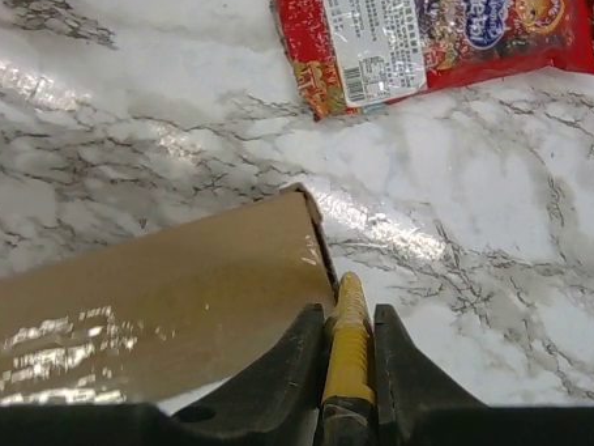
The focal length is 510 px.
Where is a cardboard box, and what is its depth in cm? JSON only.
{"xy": [152, 317], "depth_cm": 18.0}
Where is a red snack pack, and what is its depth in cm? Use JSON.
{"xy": [389, 16], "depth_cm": 34.5}
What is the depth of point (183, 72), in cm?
35.3
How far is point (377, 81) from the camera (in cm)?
36.2
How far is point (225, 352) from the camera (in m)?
0.186
